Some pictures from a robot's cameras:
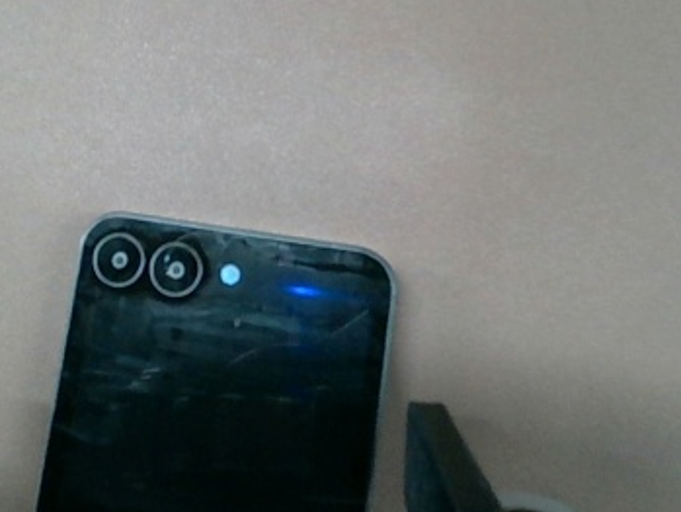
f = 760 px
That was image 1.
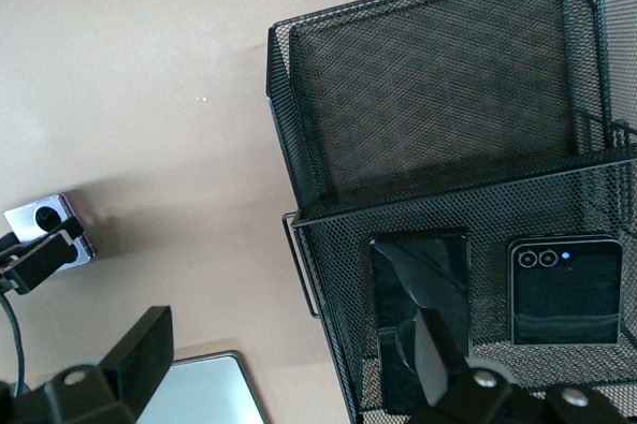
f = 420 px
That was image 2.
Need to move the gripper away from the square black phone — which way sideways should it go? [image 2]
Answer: left
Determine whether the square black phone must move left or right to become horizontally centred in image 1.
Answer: right
